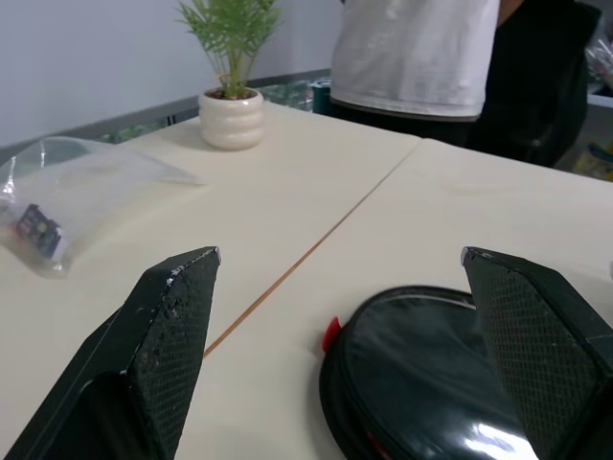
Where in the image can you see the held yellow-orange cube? I can't see the held yellow-orange cube here.
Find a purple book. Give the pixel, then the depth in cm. This image doesn't seem to have a purple book in it.
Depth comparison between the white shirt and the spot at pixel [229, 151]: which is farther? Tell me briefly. The white shirt is the farther one.
